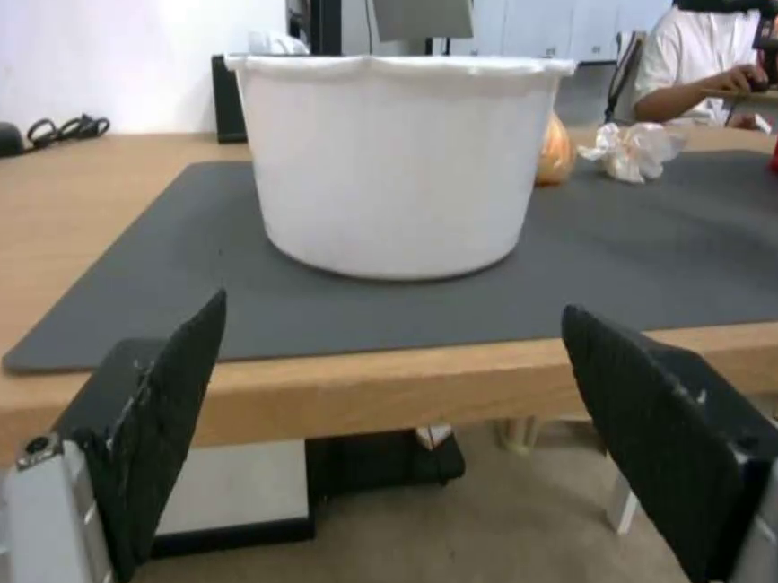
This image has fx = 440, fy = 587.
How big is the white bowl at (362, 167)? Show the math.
Actual span ~ 17.6 cm
Opposite edges: (254, 167), (536, 168)
Span in pixels = sqrt((536 - 254)**2 + (168 - 167)**2) = 282 px
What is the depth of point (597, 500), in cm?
122.9
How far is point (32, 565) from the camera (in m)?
0.060
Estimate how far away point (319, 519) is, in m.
1.180
